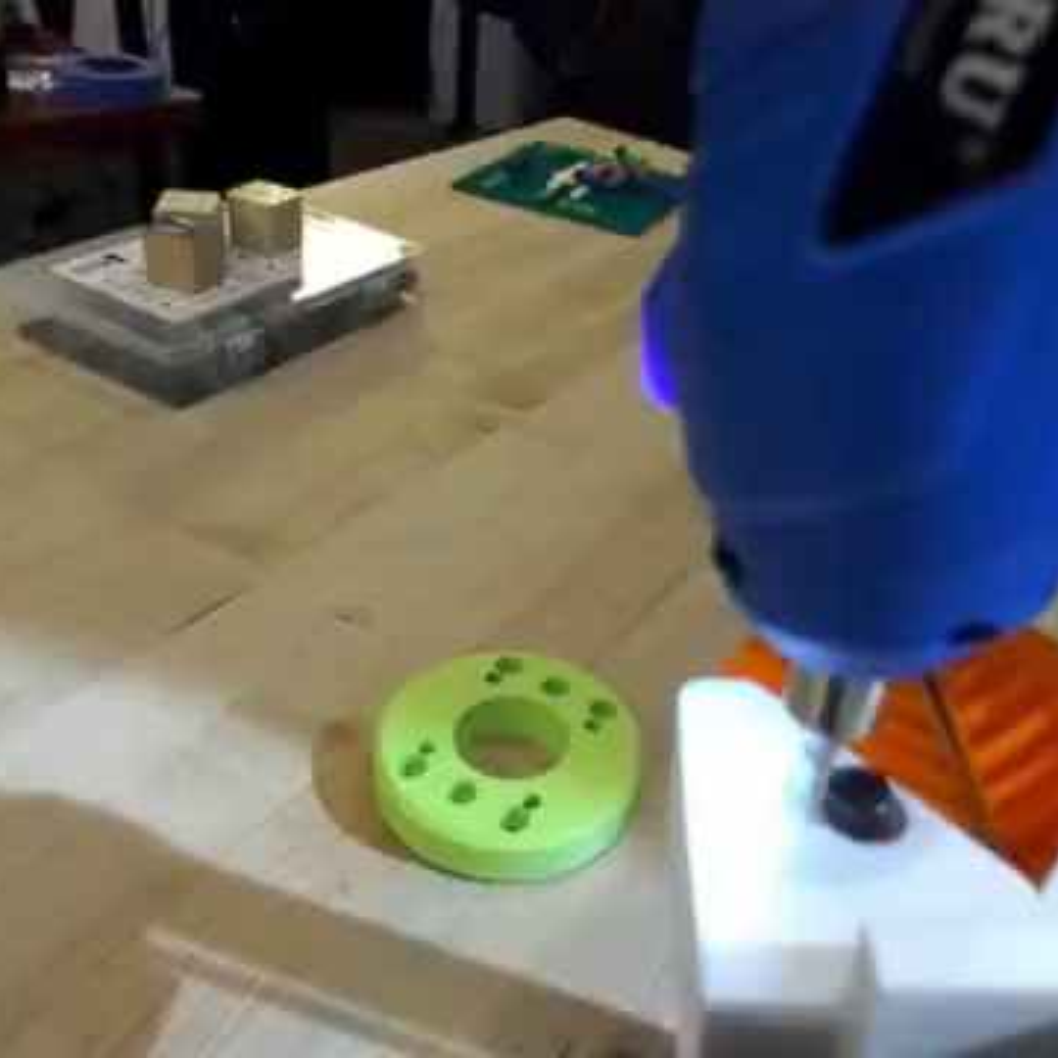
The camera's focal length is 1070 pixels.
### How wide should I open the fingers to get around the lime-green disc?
3.3 in

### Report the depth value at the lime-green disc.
13.0 in

